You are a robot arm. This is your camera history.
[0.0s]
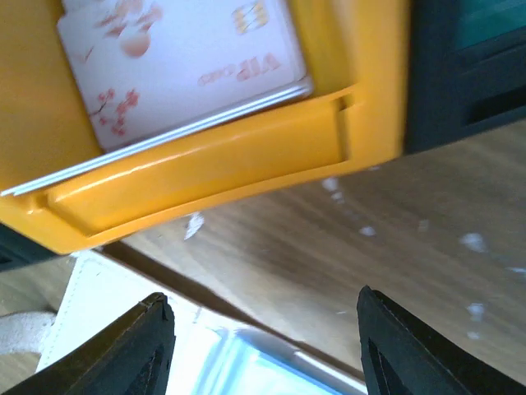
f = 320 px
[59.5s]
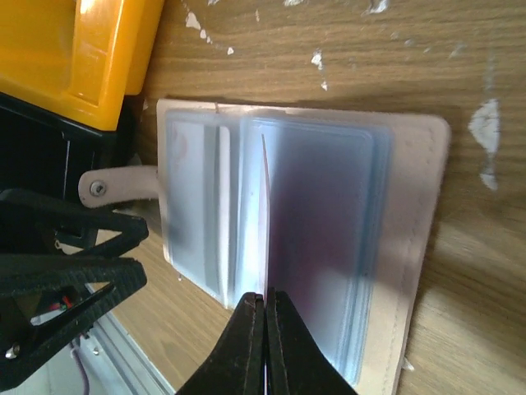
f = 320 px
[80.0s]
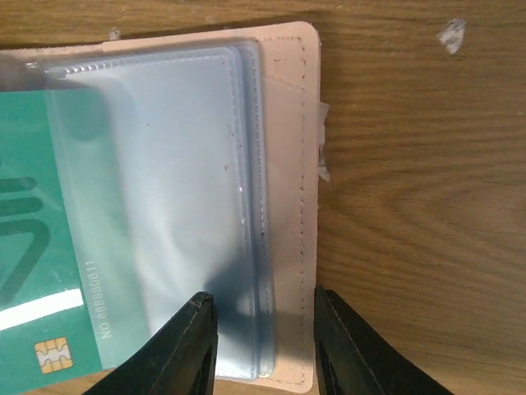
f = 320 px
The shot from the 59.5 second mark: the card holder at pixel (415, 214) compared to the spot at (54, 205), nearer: the card holder at pixel (415, 214)
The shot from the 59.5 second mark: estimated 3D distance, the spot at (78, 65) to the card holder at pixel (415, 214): 17.3 cm
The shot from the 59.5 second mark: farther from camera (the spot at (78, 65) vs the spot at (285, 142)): the spot at (78, 65)
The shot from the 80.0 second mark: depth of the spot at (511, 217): 8.0 cm
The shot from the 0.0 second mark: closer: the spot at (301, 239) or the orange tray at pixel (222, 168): the orange tray at pixel (222, 168)
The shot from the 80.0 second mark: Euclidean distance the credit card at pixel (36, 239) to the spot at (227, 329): 6.0 cm
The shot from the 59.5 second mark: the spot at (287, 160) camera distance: 12.5 cm
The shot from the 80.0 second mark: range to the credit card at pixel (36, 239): 8.9 cm
